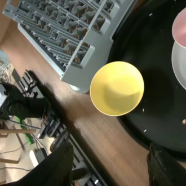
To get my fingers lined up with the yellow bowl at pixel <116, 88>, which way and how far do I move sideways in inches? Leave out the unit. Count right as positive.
+0.6
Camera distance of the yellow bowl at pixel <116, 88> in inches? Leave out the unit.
17.3
